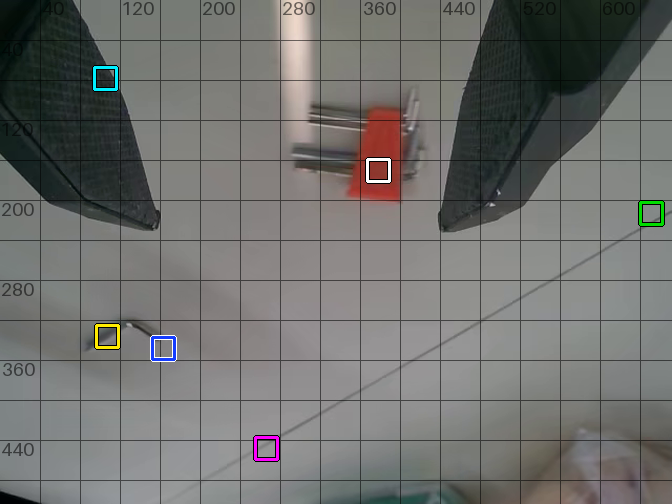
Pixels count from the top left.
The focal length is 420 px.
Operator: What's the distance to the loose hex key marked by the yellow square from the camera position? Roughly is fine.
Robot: around 33 centimeters
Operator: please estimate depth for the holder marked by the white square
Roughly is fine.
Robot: around 21 centimeters
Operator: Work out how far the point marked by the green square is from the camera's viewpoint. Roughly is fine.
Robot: around 22 centimeters
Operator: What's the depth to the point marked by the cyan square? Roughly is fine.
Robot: around 8 centimeters
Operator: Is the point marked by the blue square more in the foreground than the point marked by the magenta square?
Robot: yes
